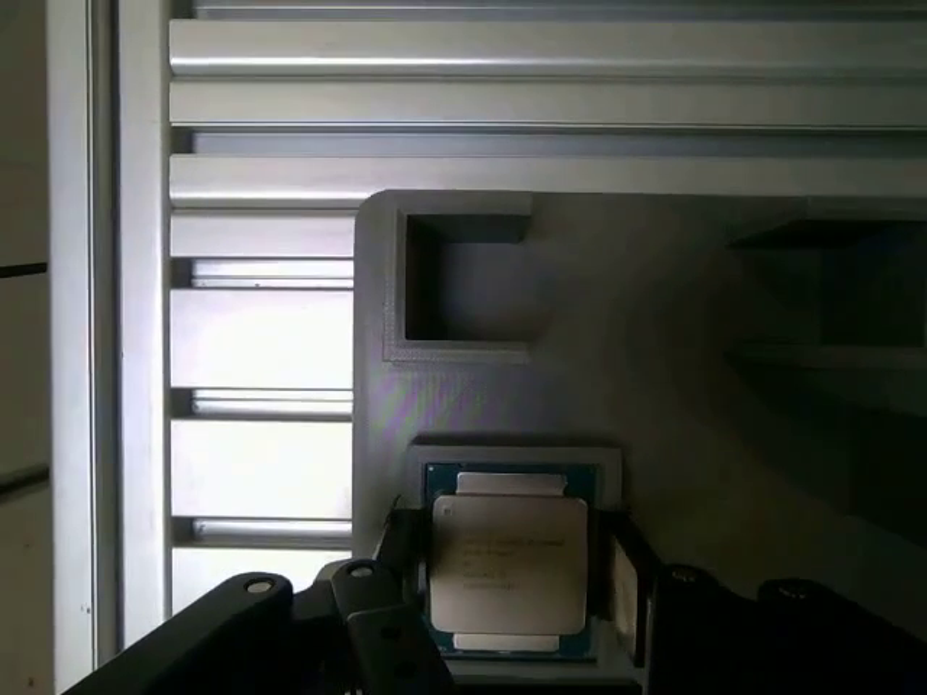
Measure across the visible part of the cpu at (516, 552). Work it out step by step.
True size ≈ 5.8 cm
Edges: (516, 448), (516, 656)
Apparent size = 656 - 448 = 208 px
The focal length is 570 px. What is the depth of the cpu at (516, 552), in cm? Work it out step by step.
Depth = focal length · true size / apparent size = 570 · 5.8 / 208 = 15.9 cm
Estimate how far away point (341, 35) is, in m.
0.168
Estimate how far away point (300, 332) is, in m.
0.172
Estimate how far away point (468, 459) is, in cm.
15.8
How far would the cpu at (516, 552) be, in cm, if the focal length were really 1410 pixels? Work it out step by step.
Depth = focal length · true size / apparent size = 1410 · 5.8 / 208 = 39.3 cm
